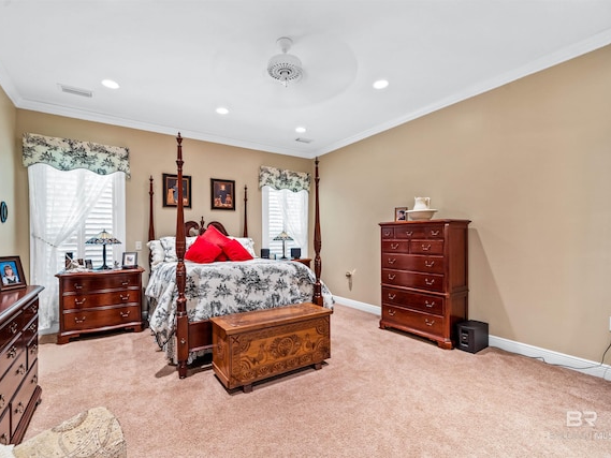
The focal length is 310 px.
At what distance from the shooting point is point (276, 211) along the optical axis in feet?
18.4

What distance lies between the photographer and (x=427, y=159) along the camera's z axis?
4.04m

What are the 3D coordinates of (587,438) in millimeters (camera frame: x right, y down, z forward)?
(1675, 1246, 1933)

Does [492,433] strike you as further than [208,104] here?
No

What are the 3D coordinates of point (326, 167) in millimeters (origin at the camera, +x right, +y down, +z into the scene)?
(382, -1122, 5780)

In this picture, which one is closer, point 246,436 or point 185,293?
point 246,436

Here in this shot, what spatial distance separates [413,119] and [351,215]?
1.72 m

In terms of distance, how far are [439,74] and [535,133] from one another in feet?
3.52

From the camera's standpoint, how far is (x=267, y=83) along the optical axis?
3.27 metres

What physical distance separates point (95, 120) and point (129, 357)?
9.99ft

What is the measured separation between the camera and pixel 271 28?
244 cm

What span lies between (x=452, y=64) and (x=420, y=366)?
112 inches

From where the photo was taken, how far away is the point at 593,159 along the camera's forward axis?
276 centimetres

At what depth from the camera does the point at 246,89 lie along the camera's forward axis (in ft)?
11.3

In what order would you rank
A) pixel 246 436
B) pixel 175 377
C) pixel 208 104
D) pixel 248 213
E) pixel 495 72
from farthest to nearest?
pixel 248 213 → pixel 208 104 → pixel 495 72 → pixel 175 377 → pixel 246 436

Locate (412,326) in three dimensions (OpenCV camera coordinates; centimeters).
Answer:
(123, 112, 366)

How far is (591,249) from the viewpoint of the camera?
277 centimetres

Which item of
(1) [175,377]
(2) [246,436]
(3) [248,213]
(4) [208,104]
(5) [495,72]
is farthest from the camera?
(3) [248,213]

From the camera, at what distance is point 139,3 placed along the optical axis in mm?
2141

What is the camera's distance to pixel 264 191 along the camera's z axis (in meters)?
5.46

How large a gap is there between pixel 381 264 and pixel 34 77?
4.31 metres

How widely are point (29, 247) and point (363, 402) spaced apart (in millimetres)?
4028

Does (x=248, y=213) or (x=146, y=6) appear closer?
(x=146, y=6)
